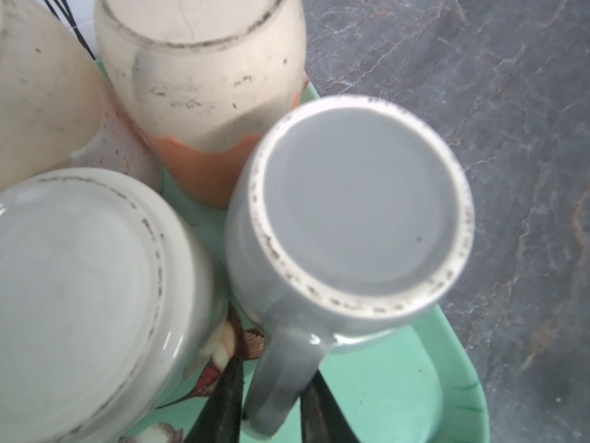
What is the depth value of the green tray located at column 398, row 384? Answer in a sentence.

The green tray located at column 398, row 384 has a depth from the camera of 0.143 meters.

Which lies at a shorter distance from the camera: the spot at pixel column 59, row 367 or the spot at pixel column 558, row 305? Answer in a sentence.

Between the spot at pixel column 59, row 367 and the spot at pixel column 558, row 305, the lens is nearest to the spot at pixel column 59, row 367.

Is the spot at pixel column 524, row 320 or the spot at pixel column 448, row 339 the nearer one? Answer in a sentence.

Of the spot at pixel column 524, row 320 and the spot at pixel column 448, row 339, the lower depth value goes to the spot at pixel column 448, row 339.

Distance of the spot at pixel column 534, row 18 from the lens? Answer in a sentence.

The spot at pixel column 534, row 18 lies at roughly 0.251 meters from the camera.

Could you estimate how far the spot at pixel column 90, row 179 is from the camera? Answer in a sentence.

The camera depth at the spot at pixel column 90, row 179 is 0.074 meters.

